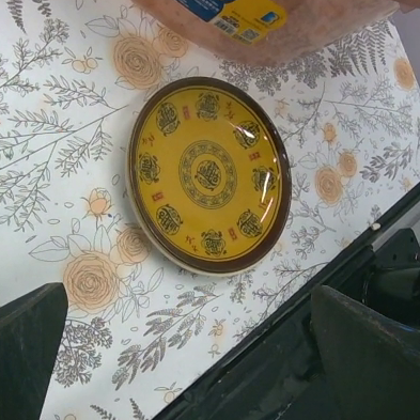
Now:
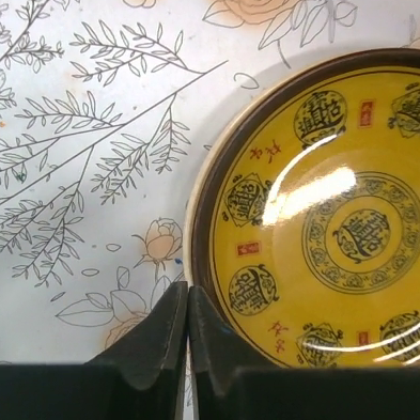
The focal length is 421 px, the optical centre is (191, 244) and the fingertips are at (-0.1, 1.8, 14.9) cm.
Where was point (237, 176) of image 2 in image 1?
[140, 154]
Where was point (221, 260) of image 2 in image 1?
[147, 204]
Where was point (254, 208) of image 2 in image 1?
[152, 172]
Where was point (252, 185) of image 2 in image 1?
[147, 159]
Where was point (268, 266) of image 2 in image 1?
[171, 204]
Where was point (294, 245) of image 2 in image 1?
[179, 189]
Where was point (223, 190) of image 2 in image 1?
[137, 165]
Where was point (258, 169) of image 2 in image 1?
[147, 150]
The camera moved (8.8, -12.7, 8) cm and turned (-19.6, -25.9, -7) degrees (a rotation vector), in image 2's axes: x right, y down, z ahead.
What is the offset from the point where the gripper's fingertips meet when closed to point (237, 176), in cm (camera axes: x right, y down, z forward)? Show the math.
Same point in image 1: (140, 154)
Lens distortion: small
Without the rotation = (140, 154) rotated by (19.6, 25.9, 7) degrees = (370, -23)
Parallax in y = -23 - 176 = -199 px
Pixels from centre = -23 - 244 = -267 px
Depth = (focal length · move down - pixels from centre · move ahead) / parallax = (421 · (-12.7) - (-267) · 8) / (-199) = (-5346.7 - (-2136)) / (-199) = -3210.7 / (-199) = 16.1 cm
Right of the camera = (x - centre x) · depth / focal length = (237 - 191) · 16.1 / 421 = 1.8 cm
Down from the camera = (y - centre y) · depth / focal length = (176 - 244) · 16.1 / 421 = -2.6 cm
From the fingertips = (right, down, depth) - fingertips = (1.8, -2.6, 16.1) - (-0.1, 1.8, 14.9) = (1.9, -4.4, 1.2) cm
Would the fingertips close on that exact spot? no
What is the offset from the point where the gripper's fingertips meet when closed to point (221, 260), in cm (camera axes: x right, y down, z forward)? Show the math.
Same point in image 1: (147, 204)
Lens distortion: small
Without the rotation = (147, 204) rotated by (19.6, 25.9, 7) degrees = (368, 44)
Parallax in y = 44 - 260 = -216 px
Pixels from centre = 44 - 244 = -200 px
Depth = (focal length · move down - pixels from centre · move ahead) / parallax = (421 · (-12.7) - (-200) · 8) / (-216) = (-5346.7 - (-1600)) / (-216) = -3746.7 / (-216) = 17.3 cm
Right of the camera = (x - centre x) · depth / focal length = (221 - 191) · 17.3 / 421 = 1.2 cm
Down from the camera = (y - centre y) · depth / focal length = (260 - 244) · 17.3 / 421 = 0.7 cm
From the fingertips = (right, down, depth) - fingertips = (1.2, 0.7, 17.3) - (-0.1, 1.8, 14.9) = (1.3, -1.1, 2.4) cm
Would the fingertips close on that exact spot? no
